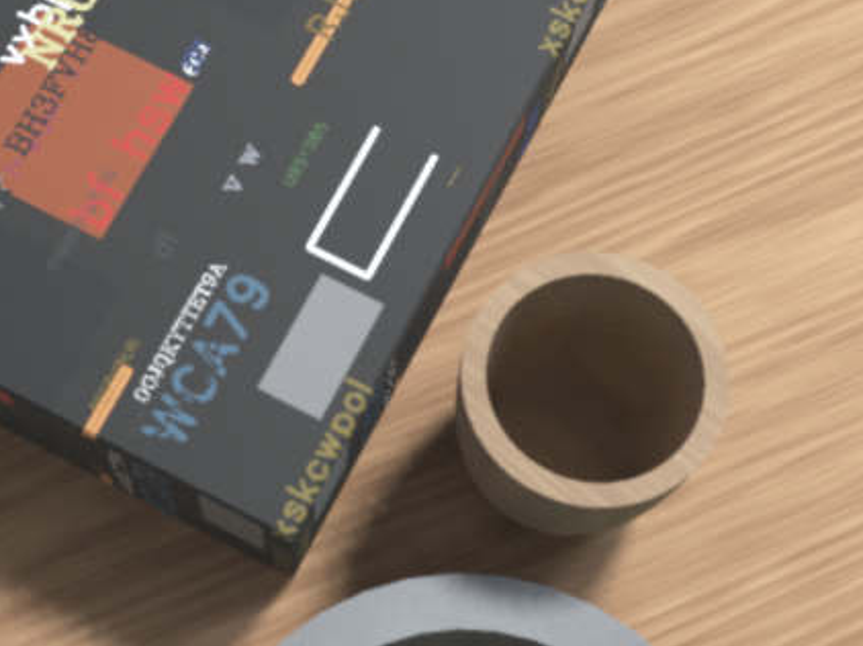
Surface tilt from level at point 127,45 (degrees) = 0
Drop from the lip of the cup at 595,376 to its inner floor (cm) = 4.1
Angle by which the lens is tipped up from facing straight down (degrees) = 20
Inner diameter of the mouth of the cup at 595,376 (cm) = 3.7
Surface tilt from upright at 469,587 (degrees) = 90
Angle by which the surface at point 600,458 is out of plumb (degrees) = 90
